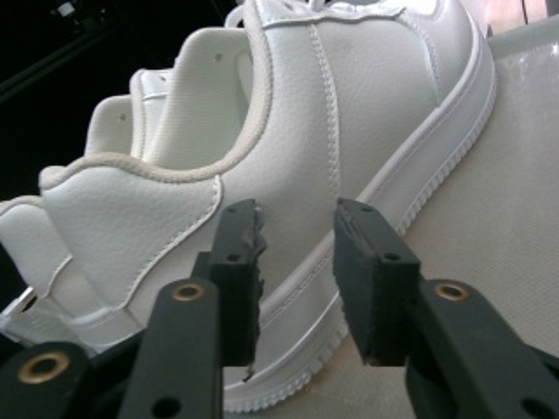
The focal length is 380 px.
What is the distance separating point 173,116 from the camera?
0.600 ft

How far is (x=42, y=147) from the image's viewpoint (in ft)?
3.477

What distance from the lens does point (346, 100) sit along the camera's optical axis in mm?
145

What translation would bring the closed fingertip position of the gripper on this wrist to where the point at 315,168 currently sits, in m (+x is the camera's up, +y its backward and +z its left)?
(0.022, -0.019, -0.008)

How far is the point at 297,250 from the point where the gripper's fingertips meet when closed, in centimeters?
1.1

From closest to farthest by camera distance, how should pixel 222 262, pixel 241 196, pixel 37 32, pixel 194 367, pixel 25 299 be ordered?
pixel 194 367, pixel 222 262, pixel 241 196, pixel 25 299, pixel 37 32

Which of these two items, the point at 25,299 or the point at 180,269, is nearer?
the point at 180,269

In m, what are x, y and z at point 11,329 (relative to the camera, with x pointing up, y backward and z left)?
(-0.098, -0.300, 0.220)

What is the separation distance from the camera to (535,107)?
0.619 ft

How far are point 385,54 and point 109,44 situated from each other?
4.246 ft

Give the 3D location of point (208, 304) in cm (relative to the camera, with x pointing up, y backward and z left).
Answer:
(-1.7, -6.6, 1.3)

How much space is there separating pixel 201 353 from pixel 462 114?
0.570 feet

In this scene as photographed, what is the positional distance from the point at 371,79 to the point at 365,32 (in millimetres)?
23

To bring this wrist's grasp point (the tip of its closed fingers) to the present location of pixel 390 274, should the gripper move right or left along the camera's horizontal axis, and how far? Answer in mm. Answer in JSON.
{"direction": "right", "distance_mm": 17}

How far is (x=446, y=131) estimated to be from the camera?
176mm

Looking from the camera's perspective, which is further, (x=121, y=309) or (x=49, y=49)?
(x=49, y=49)

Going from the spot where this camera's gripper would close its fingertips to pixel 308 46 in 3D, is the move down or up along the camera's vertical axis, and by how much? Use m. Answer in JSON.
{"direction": "up", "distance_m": 0.067}

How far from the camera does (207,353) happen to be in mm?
55

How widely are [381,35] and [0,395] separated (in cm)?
17.3

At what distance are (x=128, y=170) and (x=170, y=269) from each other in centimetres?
3.3

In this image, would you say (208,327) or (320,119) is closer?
(208,327)

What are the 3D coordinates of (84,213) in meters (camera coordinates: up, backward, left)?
(-0.001, -0.101, 0.053)

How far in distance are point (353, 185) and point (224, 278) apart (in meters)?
0.079

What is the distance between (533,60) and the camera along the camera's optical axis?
0.215 m

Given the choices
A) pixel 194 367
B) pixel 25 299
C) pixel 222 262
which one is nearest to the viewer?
pixel 194 367

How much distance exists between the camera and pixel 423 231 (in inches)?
6.67

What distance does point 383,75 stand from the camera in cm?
15.7
